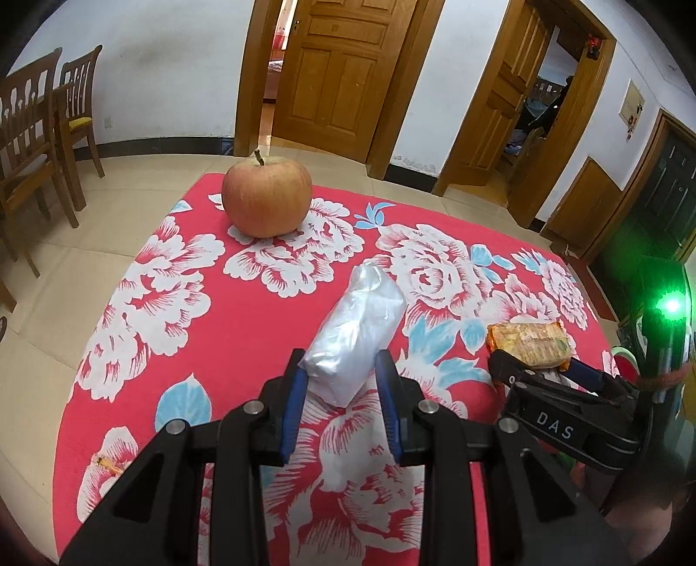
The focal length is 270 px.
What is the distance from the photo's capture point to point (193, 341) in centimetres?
13.5

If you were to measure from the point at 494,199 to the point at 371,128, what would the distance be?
1326 millimetres

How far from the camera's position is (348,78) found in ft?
4.392

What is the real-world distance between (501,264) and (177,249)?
0.321 meters

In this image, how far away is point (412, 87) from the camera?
1.153m

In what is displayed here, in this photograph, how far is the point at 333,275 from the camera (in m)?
0.196

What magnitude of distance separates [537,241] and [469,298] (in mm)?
2168

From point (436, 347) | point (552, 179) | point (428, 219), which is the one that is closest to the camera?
point (436, 347)

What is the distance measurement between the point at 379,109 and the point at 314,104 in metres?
0.464

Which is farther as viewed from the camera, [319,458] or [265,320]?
[265,320]

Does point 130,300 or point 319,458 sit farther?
point 130,300

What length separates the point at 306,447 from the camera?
11.4 centimetres

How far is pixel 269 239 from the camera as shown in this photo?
0.679ft

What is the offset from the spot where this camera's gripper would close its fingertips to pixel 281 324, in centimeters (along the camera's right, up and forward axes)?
(-3.9, 1.3, 2.8)

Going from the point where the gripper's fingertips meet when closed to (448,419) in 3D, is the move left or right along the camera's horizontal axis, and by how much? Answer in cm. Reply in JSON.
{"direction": "right", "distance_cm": 3.1}

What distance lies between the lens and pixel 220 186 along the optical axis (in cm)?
24.6

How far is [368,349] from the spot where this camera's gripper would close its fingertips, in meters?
0.017

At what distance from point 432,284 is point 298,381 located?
0.154m

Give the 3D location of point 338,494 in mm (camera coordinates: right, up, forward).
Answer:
(-3, -98, 100)

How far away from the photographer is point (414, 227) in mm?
270

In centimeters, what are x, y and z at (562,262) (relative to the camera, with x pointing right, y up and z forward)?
(36.8, 4.3, 34.2)

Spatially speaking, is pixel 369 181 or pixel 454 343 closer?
pixel 454 343

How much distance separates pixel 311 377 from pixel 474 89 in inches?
68.56

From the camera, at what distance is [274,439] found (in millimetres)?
65

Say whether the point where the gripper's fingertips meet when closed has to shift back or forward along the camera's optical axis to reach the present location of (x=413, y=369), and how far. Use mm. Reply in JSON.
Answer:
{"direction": "forward", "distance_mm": 27}

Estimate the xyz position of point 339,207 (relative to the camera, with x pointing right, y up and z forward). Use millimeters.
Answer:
(-6, 82, 262)

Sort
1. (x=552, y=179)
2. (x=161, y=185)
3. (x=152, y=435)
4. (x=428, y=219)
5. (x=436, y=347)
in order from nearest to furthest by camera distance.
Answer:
1. (x=152, y=435)
2. (x=436, y=347)
3. (x=428, y=219)
4. (x=161, y=185)
5. (x=552, y=179)
